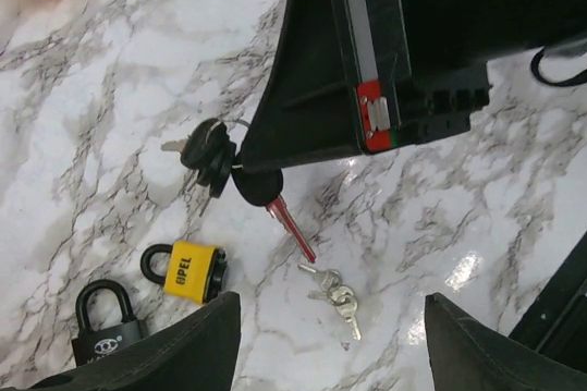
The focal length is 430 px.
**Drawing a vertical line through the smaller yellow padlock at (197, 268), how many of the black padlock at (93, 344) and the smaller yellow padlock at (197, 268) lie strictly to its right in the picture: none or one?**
none

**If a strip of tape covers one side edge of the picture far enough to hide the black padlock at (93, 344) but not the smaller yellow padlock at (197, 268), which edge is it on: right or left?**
left

